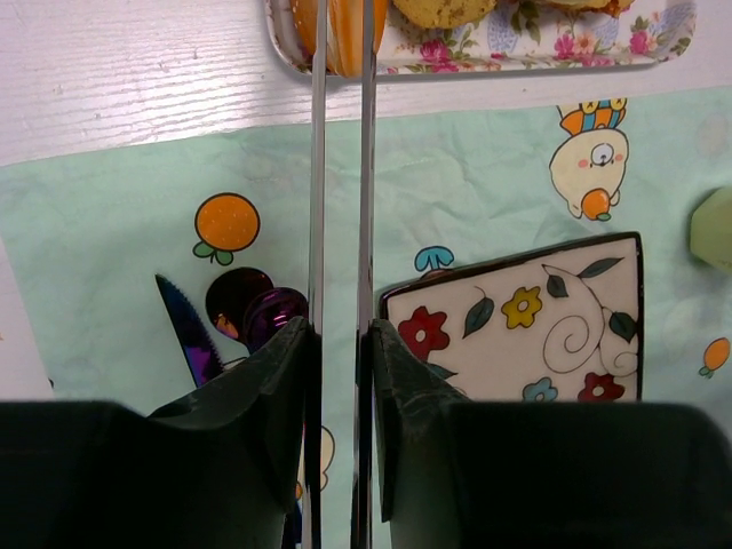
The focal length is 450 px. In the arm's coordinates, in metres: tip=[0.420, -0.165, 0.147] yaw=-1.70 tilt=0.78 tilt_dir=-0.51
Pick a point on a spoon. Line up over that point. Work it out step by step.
Spoon: pixel (257, 309)
Going straight down, the gripper lands at: (275, 272)
Error right in the picture: about -0.014 m
Error up in the picture: about -0.017 m
Picture right, in the arm's axes = (cos(yaw), sin(yaw)) = (cos(-1.70), sin(-1.70)) = (-0.129, -0.992)
Picture up, in the arm's axes = (-sin(yaw), cos(yaw)) = (0.992, -0.129)
Move = error right * picture right + error up * picture up = -0.014 * (-0.129, -0.992) + (-0.017) * (0.992, -0.129) = (-0.015, 0.016) m
New position = tip + move = (0.420, -0.165) + (-0.015, 0.016) = (0.405, -0.149) m
Distance to move = sqrt((-0.015)^2 + 0.016^2) = 0.022 m
Lined up to begin with (within 0.02 m)? 0.022 >= 0.02, so no
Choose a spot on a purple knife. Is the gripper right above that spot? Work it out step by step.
Purple knife: pixel (183, 326)
Going straight down, the gripper lands at: (275, 272)
Error right in the picture: about -0.054 m
Error up in the picture: about -0.029 m
Picture right, in the arm's axes = (cos(yaw), sin(yaw)) = (cos(-1.70), sin(-1.70)) = (-0.129, -0.992)
Picture up, in the arm's axes = (-sin(yaw), cos(yaw)) = (0.992, -0.129)
Move = error right * picture right + error up * picture up = -0.054 * (-0.129, -0.992) + (-0.029) * (0.992, -0.129) = (-0.022, 0.057) m
New position = tip + move = (0.420, -0.165) + (-0.022, 0.057) = (0.398, -0.108) m
Distance to move = sqrt((-0.022)^2 + 0.057^2) = 0.061 m
Lined up (within 0.02 m)? 0.061 >= 0.02, so no
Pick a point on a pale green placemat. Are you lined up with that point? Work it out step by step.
Pale green placemat: pixel (480, 183)
Going straight down, the gripper lands at: (275, 272)
Error right in the picture: about 0.137 m
Error up in the picture: about 0.053 m
Picture right, in the arm's axes = (cos(yaw), sin(yaw)) = (cos(-1.70), sin(-1.70)) = (-0.129, -0.992)
Picture up, in the arm's axes = (-sin(yaw), cos(yaw)) = (0.992, -0.129)
Move = error right * picture right + error up * picture up = 0.137 * (-0.129, -0.992) + 0.053 * (0.992, -0.129) = (0.035, -0.143) m
New position = tip + move = (0.420, -0.165) + (0.035, -0.143) = (0.455, -0.308) m
Distance to move = sqrt(0.035^2 + (-0.143)^2) = 0.147 m
Lined up (within 0.02 m)? 0.147 >= 0.02, so no
